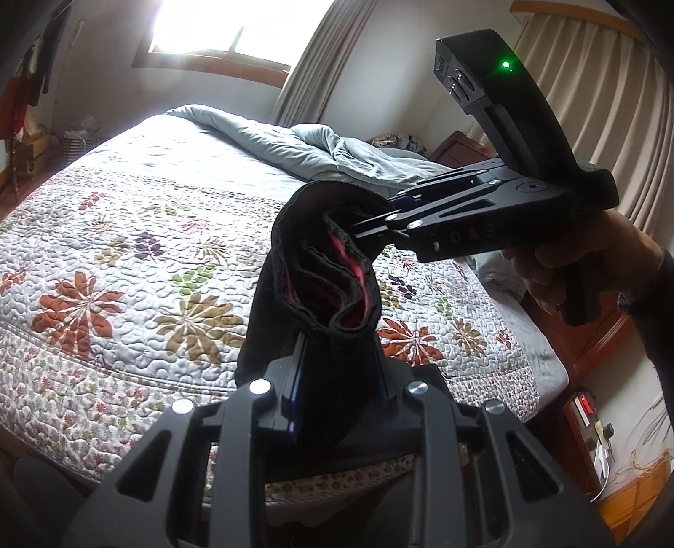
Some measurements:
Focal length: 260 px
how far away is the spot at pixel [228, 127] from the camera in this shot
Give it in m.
1.09 metres
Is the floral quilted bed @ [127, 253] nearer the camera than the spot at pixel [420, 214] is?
no
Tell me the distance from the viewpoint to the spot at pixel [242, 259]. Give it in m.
0.50 metres
